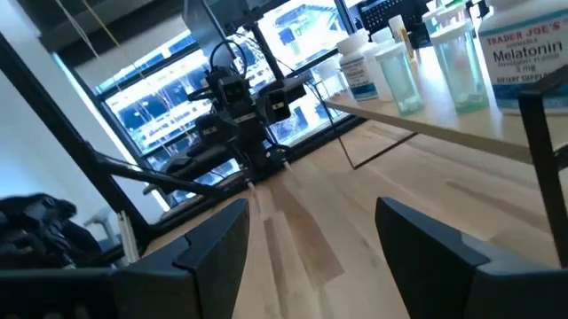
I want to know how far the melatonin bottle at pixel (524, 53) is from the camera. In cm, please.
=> approximately 15.4cm
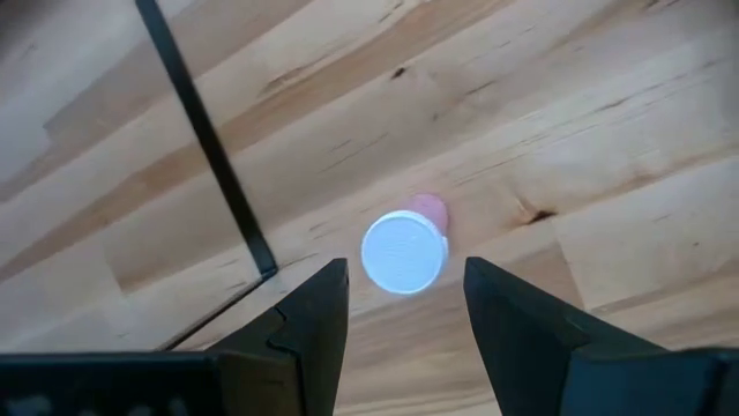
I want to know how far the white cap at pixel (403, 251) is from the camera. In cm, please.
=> approximately 12.1cm
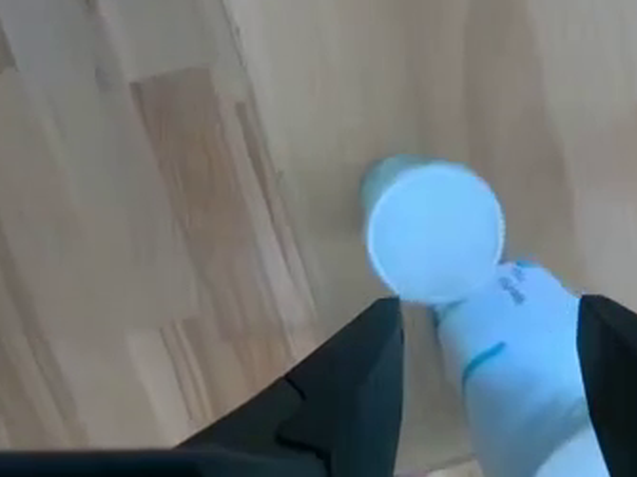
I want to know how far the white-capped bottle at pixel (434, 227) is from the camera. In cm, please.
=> approximately 11.3cm
